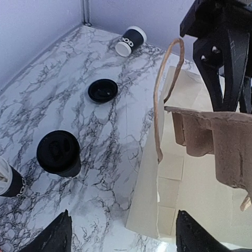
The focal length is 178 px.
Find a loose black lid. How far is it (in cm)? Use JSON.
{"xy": [103, 91], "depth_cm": 53.5}
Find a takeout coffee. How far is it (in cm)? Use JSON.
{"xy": [58, 153], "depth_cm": 31.3}
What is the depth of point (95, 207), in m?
0.380
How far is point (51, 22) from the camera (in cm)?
61.1
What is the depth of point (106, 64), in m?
0.603
